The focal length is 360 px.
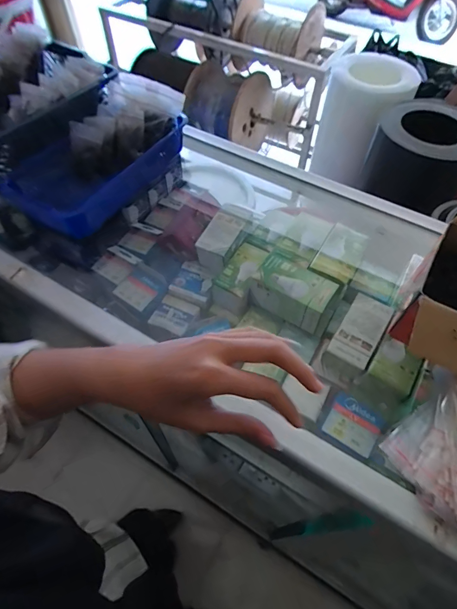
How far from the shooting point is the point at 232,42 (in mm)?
1370

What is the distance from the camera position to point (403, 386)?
44.3cm

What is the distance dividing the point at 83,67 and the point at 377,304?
57.5 cm

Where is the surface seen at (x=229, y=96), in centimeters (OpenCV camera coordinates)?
(0.5, -74.1, 128.2)

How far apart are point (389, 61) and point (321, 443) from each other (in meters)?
0.99

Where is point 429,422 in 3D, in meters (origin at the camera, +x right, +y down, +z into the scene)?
(0.189, 0.110, 0.331)

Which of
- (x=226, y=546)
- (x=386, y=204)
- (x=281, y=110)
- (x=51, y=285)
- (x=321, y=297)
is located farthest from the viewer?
(x=281, y=110)

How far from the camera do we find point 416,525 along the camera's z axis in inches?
11.46

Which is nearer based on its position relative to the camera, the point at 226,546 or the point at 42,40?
the point at 42,40

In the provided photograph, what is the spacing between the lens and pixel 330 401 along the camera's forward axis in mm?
472

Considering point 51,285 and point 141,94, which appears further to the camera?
point 141,94

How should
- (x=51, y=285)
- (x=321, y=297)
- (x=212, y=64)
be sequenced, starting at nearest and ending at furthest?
(x=51, y=285) → (x=321, y=297) → (x=212, y=64)

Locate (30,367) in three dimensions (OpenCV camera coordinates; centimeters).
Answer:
(-17.2, 5.5, 31.5)

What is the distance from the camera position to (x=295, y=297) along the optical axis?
0.50m

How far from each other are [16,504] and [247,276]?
400mm

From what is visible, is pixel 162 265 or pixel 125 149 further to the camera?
pixel 162 265

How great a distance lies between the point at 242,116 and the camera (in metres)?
1.36

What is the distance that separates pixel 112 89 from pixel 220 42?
110.5 cm

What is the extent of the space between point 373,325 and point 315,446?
22.2cm

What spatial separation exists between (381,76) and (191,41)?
1.02m

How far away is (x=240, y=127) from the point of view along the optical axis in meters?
1.40

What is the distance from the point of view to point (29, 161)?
1.666 ft

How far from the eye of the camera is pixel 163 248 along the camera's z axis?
609mm
